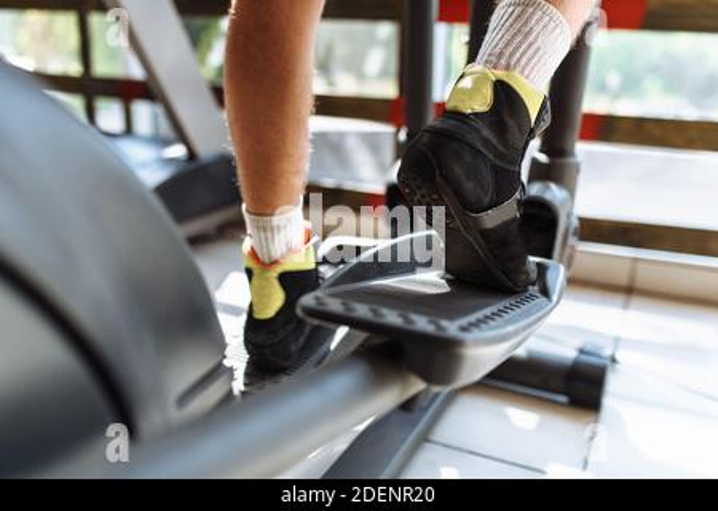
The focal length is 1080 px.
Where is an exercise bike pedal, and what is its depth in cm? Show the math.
Location: (436, 313)
Opposite edges: (305, 297), (538, 326)
Size in pixels = √((538 − 305)² + (326 − 297)²) = 235 px
Physical size ≈ 22.0 cm
Distance from the camera = focal length × physical size / size in pixels = 1080 × 22.0 / 235 = 101.1 cm
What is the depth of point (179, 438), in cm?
85.7
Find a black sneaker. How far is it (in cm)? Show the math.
Location: (479, 174)
Opposite edges: (477, 281), (481, 67)
Size in pixels = √((481 − 477)² + (281 − 67)²) = 214 px
Physical size ≈ 21.1 cm
Distance from the camera = focal length × physical size / size in pixels = 1080 × 21.1 / 214 = 106.5 cm
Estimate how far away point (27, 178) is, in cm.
93.4
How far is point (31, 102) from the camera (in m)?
0.974
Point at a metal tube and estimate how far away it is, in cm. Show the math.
Location: (278, 423)
Opposite edges: (61, 475), (412, 376)
Size in pixels = √((412 − 61)² + (475 − 376)²) = 365 px
Physical size ≈ 30.0 cm
Distance from the camera = focal length × physical size / size in pixels = 1080 × 30.0 / 365 = 88.8 cm
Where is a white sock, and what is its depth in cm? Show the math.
Location: (276, 232)
Opposite edges: (252, 241), (305, 224)
Size in pixels = √((305 − 252)² + (241 − 224)²) = 56 px
Physical size ≈ 6.7 cm
Distance from the camera = focal length × physical size / size in pixels = 1080 × 6.7 / 56 = 129.2 cm
